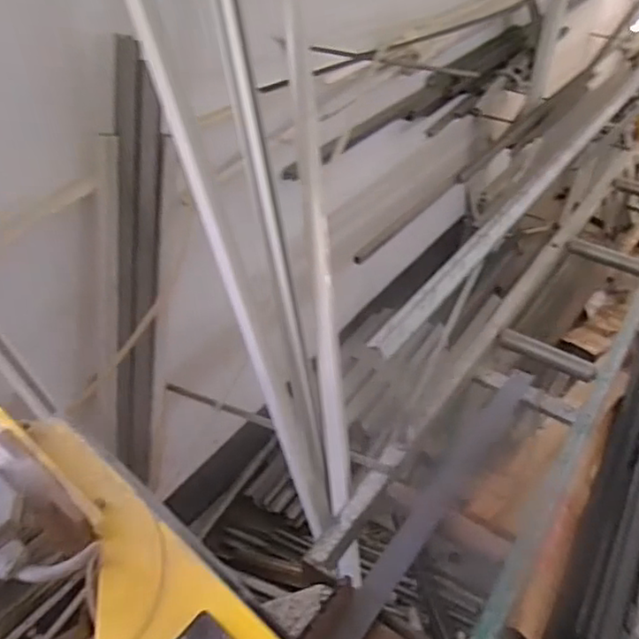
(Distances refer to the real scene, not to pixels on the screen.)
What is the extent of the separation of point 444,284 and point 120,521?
0.88 metres

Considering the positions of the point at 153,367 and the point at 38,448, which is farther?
the point at 153,367

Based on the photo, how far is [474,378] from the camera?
118.5cm

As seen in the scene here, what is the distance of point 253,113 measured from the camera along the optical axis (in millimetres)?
760

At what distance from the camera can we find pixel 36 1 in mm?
766

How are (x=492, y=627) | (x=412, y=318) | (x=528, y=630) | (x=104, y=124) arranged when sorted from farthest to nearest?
(x=528, y=630) > (x=412, y=318) > (x=104, y=124) > (x=492, y=627)

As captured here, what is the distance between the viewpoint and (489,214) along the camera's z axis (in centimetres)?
157.2

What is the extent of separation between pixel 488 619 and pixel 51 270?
729mm

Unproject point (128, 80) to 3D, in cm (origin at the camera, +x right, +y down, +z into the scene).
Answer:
(-25.6, -32.0, 83.3)

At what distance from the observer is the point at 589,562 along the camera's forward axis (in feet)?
5.01

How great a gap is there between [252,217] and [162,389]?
1.237 ft

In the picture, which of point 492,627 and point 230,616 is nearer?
point 230,616

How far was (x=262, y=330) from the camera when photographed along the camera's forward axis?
2.776ft

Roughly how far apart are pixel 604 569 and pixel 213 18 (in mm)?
1506

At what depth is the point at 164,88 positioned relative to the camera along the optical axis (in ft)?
2.32

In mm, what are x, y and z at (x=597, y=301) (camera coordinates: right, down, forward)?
(1146, -73, 2516)

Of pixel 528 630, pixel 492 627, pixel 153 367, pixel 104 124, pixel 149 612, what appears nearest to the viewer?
pixel 149 612

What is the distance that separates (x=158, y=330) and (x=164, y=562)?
0.49 m

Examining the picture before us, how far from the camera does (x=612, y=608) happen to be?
1443mm

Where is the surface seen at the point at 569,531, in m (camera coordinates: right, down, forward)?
(0.626, 0.530, 1.544)

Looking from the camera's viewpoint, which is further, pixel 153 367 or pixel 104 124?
pixel 153 367

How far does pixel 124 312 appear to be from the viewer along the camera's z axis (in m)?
0.95

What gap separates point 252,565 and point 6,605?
3.610 feet
